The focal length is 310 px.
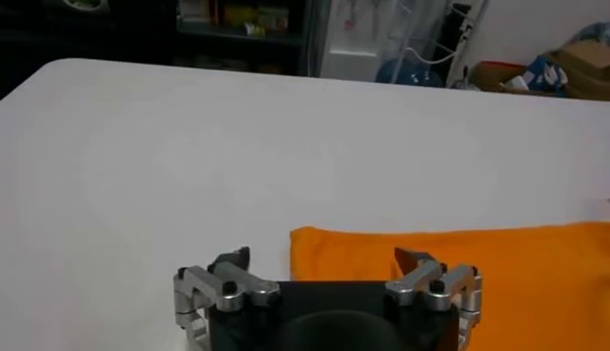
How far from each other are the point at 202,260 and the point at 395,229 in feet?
0.502

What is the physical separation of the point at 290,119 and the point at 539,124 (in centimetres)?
36.2

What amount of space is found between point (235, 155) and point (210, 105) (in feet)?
0.315

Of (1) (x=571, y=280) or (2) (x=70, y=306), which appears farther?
(1) (x=571, y=280)

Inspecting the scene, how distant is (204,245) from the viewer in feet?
0.740

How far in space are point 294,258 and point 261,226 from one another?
0.037m

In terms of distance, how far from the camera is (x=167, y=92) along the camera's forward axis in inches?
14.64

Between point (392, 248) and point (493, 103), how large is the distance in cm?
35.9

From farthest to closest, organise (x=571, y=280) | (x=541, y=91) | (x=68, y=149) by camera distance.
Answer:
(x=541, y=91) > (x=68, y=149) > (x=571, y=280)

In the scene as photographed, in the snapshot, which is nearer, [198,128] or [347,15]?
[198,128]

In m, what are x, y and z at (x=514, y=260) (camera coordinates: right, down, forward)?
(0.166, 0.066, 0.250)

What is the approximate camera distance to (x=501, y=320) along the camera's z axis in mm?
209

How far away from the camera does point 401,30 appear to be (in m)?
1.820

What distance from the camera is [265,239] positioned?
23.6cm

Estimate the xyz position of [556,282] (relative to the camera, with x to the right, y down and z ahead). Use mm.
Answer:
(191, 80, 238)

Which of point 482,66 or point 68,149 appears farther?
point 482,66

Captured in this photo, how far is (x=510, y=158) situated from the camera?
36.4cm

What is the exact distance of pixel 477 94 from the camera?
1.600 ft

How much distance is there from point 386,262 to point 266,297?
11.2 cm

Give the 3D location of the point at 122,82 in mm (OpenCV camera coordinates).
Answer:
(-224, -115, 374)

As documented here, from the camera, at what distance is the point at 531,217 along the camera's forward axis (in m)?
0.294

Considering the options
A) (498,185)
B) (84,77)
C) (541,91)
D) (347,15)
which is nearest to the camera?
(498,185)

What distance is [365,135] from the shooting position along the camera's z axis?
359 millimetres
